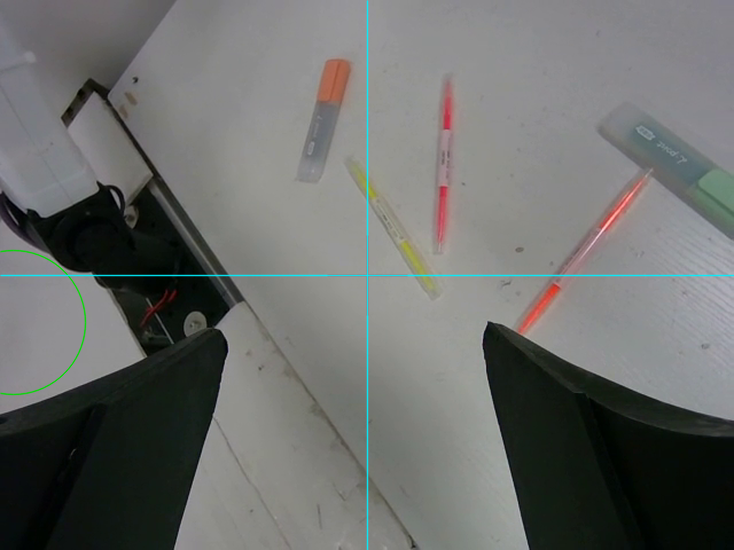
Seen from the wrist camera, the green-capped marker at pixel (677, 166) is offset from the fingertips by 207 mm right.
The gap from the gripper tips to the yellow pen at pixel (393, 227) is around 241 mm.
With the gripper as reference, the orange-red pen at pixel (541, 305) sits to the right.
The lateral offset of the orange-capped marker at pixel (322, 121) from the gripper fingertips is 36 mm left.
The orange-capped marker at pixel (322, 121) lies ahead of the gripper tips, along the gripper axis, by 302 mm.
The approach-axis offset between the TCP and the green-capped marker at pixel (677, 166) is 162 mm.
